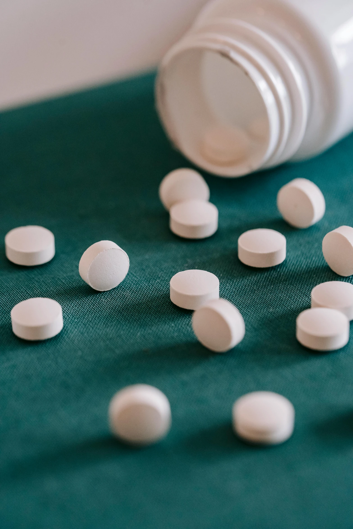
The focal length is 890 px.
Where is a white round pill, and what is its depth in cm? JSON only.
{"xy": [140, 414], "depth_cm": 12.6}
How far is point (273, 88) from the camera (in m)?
0.173
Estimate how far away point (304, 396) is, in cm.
13.7
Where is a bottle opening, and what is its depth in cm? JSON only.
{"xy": [218, 111], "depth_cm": 20.9}
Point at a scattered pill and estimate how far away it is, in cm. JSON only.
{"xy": [263, 418], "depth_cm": 12.7}
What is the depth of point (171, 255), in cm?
17.4
